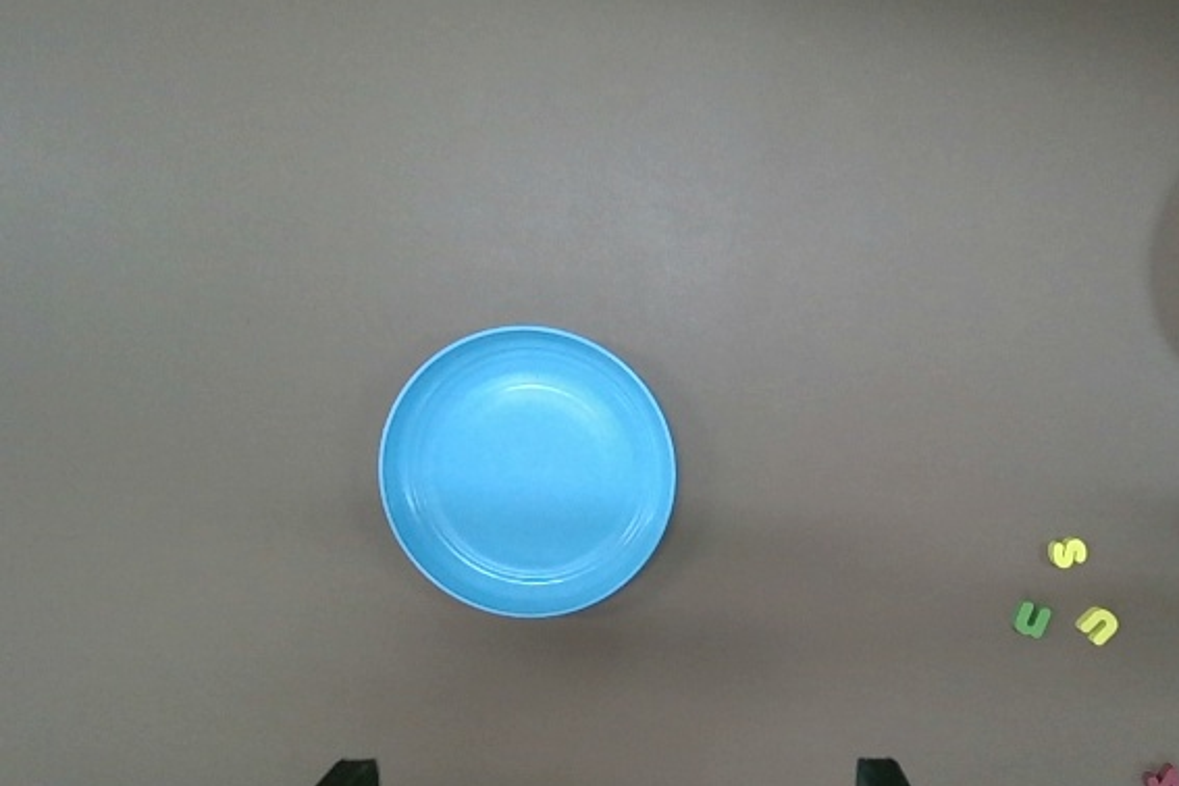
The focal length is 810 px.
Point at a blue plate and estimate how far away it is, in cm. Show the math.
Position in the image: (527, 473)
Opposite edges: (379, 473), (676, 473)
Apparent size = 676 − 379 = 297 px
Real size ≈ 19.9 cm
Depth = focal length × real size ÷ apparent size = 810 × 19.9 ÷ 297 = 54.3 cm
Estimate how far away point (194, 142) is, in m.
0.523
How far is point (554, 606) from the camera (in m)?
0.559
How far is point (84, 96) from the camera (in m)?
0.517
